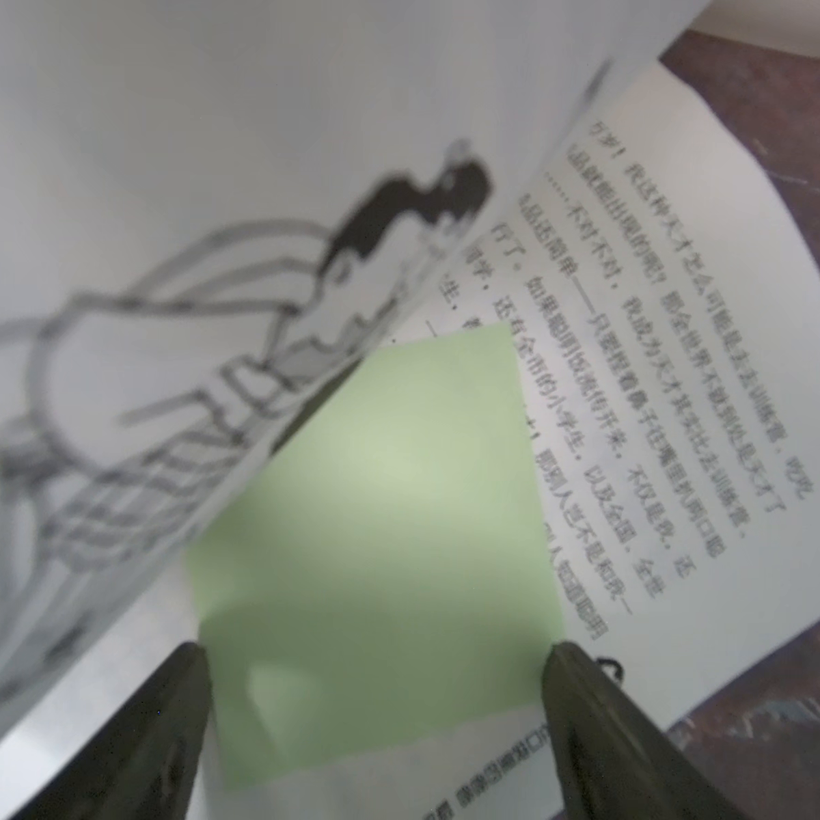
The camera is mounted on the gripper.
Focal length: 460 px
Q1. What distance is the sticky note from the camera at (centimetres)? No need to be exact. Number only.
A1. 10

Q2. Any idea how wide the sticky note is (centimetres)? No need to be exact. Number only.
A2. 8

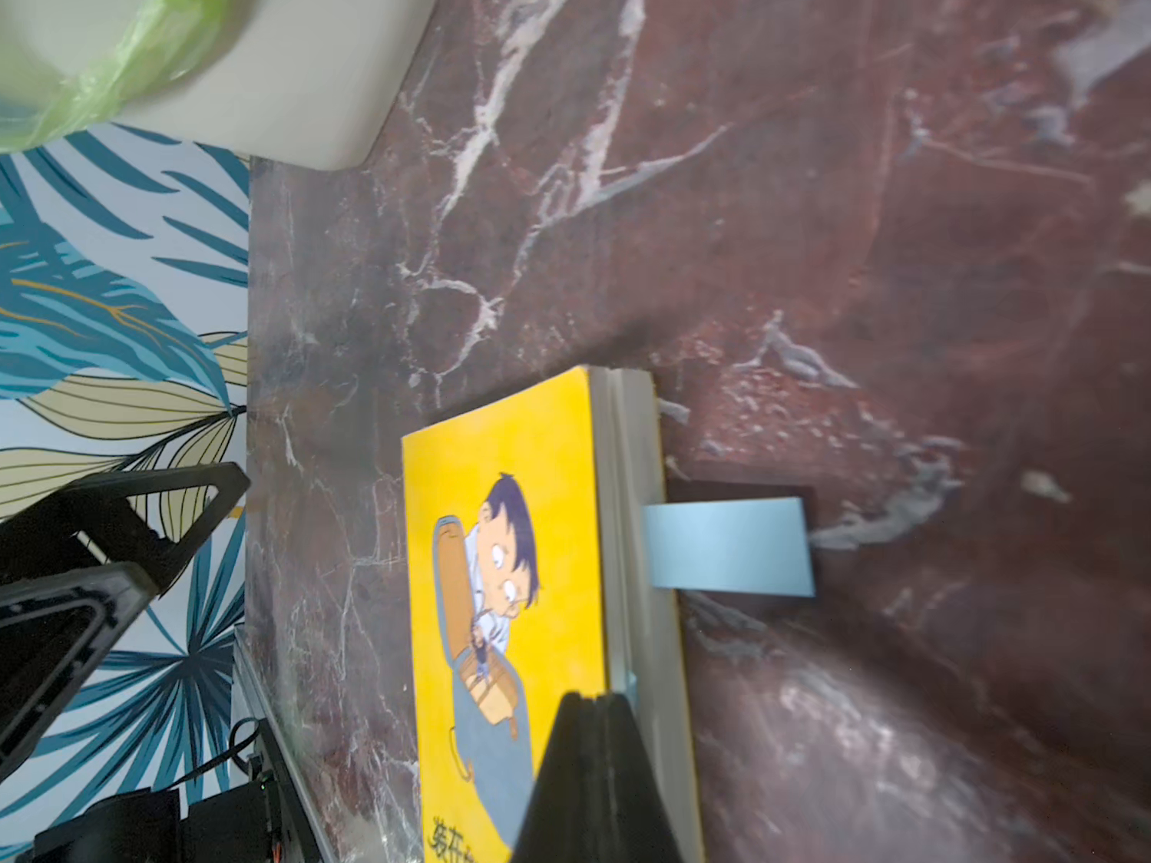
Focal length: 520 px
Q3. What distance is the blue sticky note from the camera at (centimetres)? No need to be exact. Number only.
A3. 12

